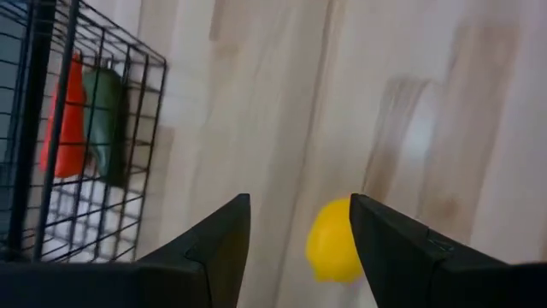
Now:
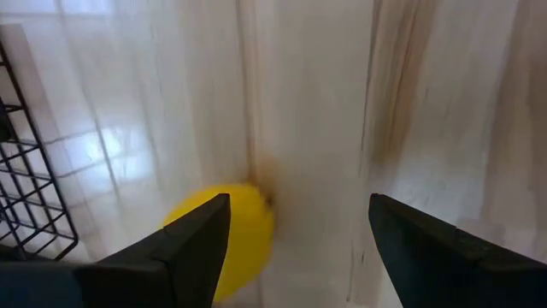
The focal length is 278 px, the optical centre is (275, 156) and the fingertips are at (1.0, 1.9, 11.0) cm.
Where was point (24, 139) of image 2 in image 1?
[133, 189]
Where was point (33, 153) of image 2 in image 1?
[134, 199]
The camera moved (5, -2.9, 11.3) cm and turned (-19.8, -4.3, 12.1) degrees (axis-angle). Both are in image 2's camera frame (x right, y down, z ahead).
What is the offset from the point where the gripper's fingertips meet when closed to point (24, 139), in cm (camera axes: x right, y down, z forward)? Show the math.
Same point in image 1: (133, 189)
Lens distortion: small
With the camera's turn undone = (133, 189) rotated by (19.8, 4.3, -12.1) degrees = (158, 119)
Parallax in x = 158 - 24 = 134 px
Pixels from centre = 158 - 275 = -117 px
Depth = (focal length · move right - pixels from centre · move ahead) / parallax = (278 · 5 - (-117) · 11.3) / 134 = (1390 - (-1322.1)) / 134 = 2712.1 / 134 = 20.2 cm
Right of the camera ≈ -18.6 cm
Down from the camera ≈ -1.2 cm
Offset = (right, down, depth) - fingertips = (-18.6, -1.2, 20.2) - (1.0, 1.9, 11.0) = (-19.6, -3.1, 9.2) cm
Between the fingers? no
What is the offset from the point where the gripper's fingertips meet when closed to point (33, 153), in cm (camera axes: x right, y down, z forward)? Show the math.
Same point in image 1: (134, 199)
Lens distortion: small
With the camera's turn undone = (134, 199) rotated by (19.8, 4.3, -12.1) degrees = (162, 128)
Parallax in x = 162 - 33 = 129 px
Pixels from centre = 162 - 275 = -113 px
Depth = (focal length · move right - pixels from centre · move ahead) / parallax = (278 · 5 - (-113) · 11.3) / 129 = (1390 - (-1276.9)) / 129 = 2666.9 / 129 = 20.7 cm
Right of the camera ≈ -18.3 cm
Down from the camera ≈ -0.2 cm
Offset = (right, down, depth) - fingertips = (-18.3, -0.2, 20.7) - (1.0, 1.9, 11.0) = (-19.3, -2.1, 9.7) cm
Between the fingers? no
